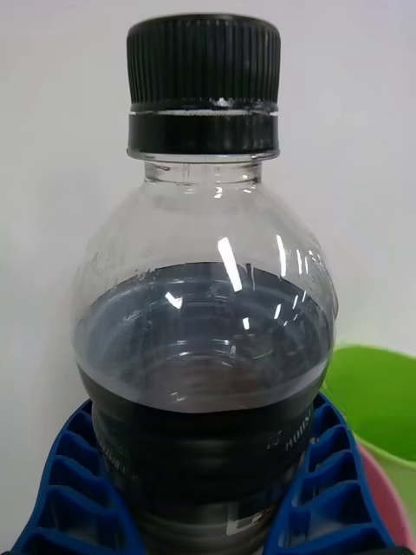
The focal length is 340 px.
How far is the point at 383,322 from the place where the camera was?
0.44 m

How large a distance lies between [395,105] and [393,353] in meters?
0.27

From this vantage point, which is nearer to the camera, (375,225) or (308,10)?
(308,10)

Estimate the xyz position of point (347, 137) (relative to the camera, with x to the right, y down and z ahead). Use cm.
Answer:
(11.7, -11.8, 28.1)

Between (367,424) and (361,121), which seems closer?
(361,121)

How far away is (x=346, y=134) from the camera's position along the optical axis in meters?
0.28

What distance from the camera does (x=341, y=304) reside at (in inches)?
14.82

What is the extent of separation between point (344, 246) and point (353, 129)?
109mm

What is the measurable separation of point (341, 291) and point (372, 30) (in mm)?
231

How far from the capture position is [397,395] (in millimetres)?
406

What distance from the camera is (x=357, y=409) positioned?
425 millimetres

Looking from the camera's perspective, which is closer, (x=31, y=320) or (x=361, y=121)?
(x=31, y=320)

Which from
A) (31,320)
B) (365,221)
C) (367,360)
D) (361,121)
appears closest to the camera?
(31,320)

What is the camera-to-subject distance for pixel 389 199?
1.162ft

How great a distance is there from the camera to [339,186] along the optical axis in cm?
29.7

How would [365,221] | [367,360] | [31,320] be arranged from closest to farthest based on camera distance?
[31,320] < [365,221] < [367,360]

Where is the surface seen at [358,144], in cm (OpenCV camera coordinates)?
(13.1, -11.6, 29.2)

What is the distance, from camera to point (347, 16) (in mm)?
238

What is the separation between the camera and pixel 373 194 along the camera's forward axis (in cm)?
33.4

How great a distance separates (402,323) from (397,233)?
14.5cm

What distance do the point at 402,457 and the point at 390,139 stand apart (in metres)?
0.37

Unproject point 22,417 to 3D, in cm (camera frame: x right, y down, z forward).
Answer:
(-12.0, 9.0, 22.0)

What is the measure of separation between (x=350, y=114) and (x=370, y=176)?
7.0 centimetres
